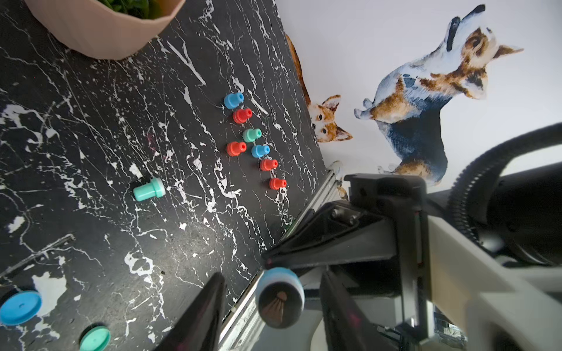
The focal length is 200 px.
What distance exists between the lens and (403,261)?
122mm

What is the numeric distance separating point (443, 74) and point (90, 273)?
734 mm

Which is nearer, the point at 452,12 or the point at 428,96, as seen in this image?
the point at 452,12

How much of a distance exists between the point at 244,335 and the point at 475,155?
2.182 ft

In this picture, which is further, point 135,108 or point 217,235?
point 217,235

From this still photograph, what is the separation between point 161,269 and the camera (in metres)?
0.289

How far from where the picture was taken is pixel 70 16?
0.173m

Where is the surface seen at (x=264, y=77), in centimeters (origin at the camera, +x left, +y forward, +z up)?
(2.5, 49.1, 21.9)

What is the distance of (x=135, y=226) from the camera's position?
0.269 metres

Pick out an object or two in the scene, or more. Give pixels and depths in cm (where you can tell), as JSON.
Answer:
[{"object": "blue cap", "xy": [19, 306]}, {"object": "teal cap", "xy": [93, 338], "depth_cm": 22.7}, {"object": "blue stamp", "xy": [280, 298], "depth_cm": 10.9}]

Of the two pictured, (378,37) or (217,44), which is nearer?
(217,44)

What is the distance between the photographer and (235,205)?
1.300 ft

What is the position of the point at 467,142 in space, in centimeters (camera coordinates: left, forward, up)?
(-47.9, 48.6, 6.6)

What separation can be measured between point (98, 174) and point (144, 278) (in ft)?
0.472

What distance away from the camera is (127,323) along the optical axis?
255 millimetres

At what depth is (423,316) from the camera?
0.127 m

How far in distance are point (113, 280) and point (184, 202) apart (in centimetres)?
12.3

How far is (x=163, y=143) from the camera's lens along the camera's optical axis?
30.4 centimetres
